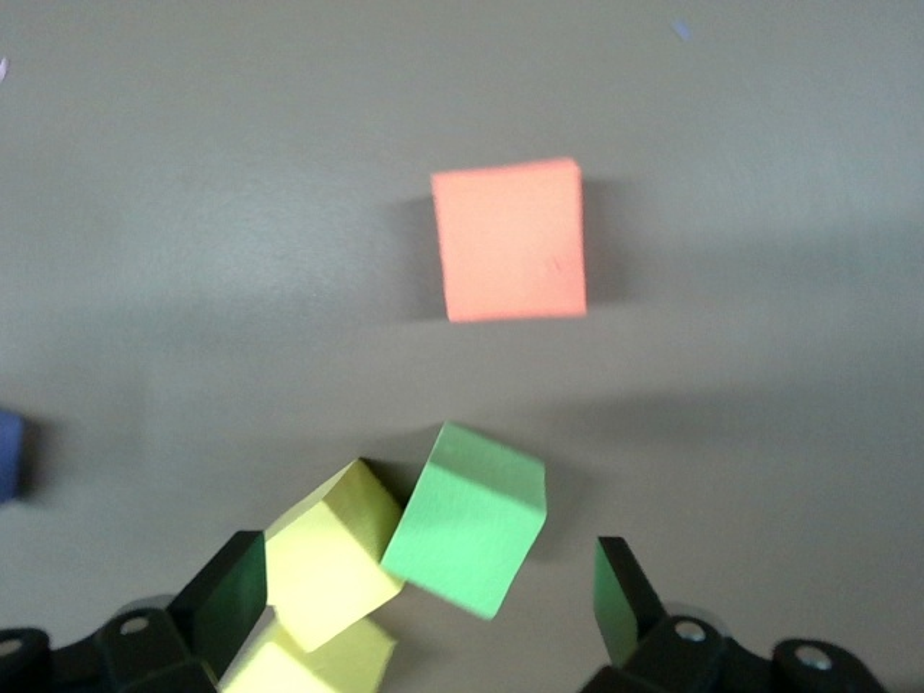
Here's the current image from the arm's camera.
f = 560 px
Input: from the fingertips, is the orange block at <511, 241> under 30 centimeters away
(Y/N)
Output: Y
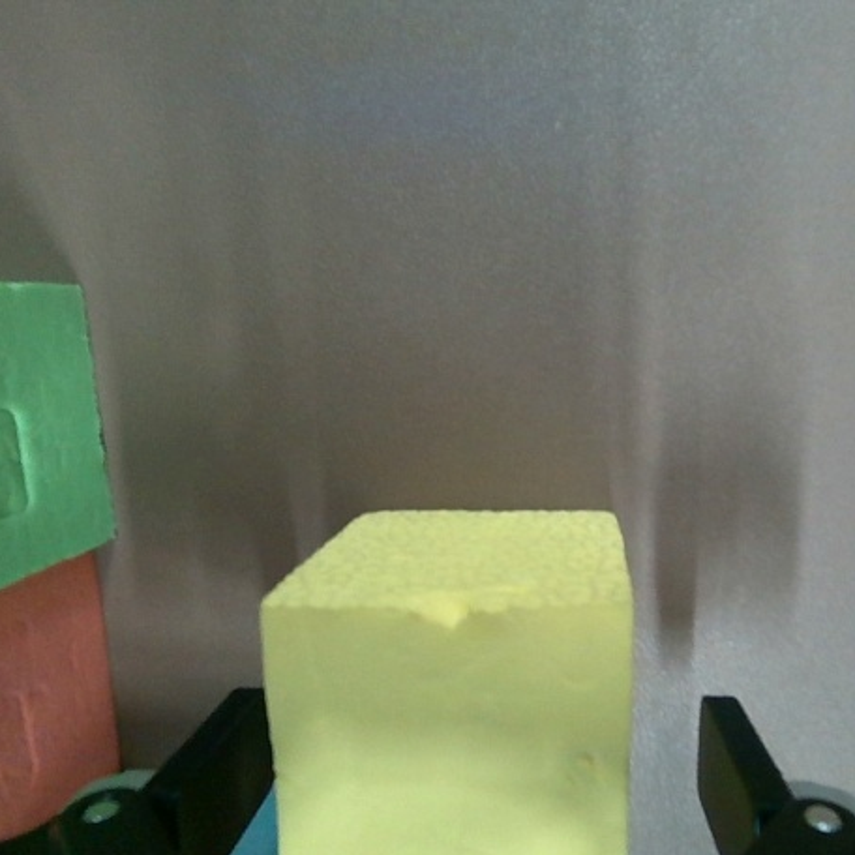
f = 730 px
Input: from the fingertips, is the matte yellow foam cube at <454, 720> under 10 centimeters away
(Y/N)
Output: Y
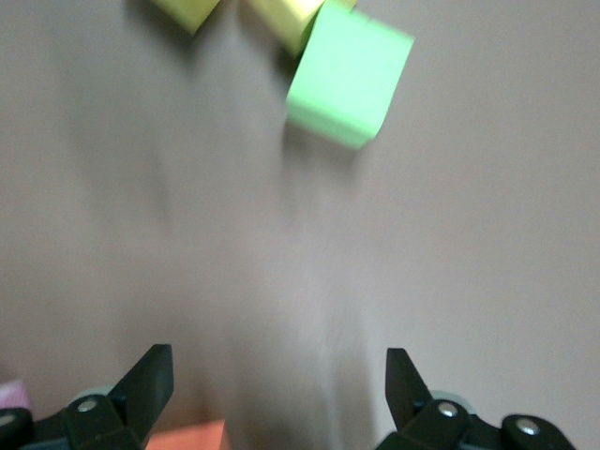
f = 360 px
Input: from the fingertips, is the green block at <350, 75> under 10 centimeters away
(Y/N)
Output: N
